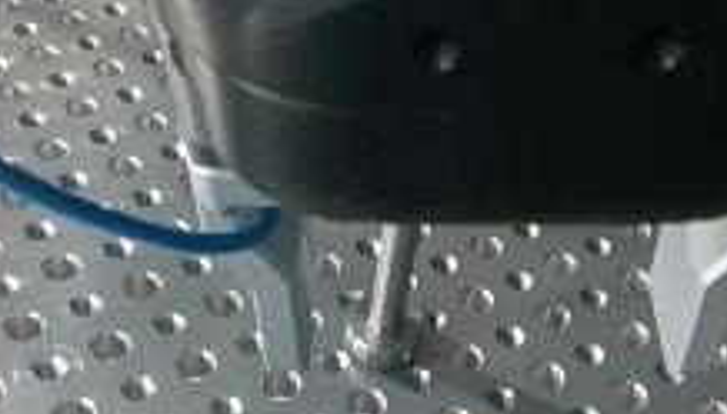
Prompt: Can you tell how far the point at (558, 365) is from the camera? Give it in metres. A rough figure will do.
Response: 0.24

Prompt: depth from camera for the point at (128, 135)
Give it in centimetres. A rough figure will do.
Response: 29

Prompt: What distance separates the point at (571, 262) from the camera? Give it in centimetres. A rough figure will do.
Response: 27

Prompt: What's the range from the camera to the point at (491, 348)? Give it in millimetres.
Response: 242

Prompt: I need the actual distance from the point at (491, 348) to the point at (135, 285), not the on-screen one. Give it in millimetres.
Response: 88

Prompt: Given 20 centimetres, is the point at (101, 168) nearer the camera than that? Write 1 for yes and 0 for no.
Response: 0

